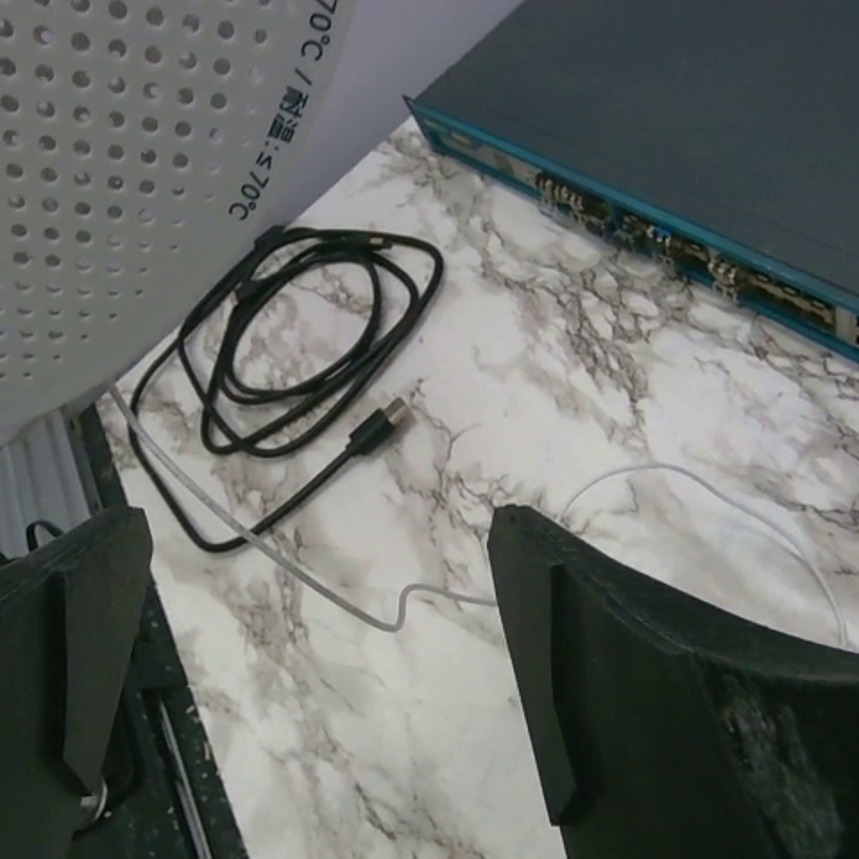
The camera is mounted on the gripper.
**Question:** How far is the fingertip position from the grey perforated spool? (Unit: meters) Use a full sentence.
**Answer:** Measured from the fingertips, the grey perforated spool is 0.085 m away.

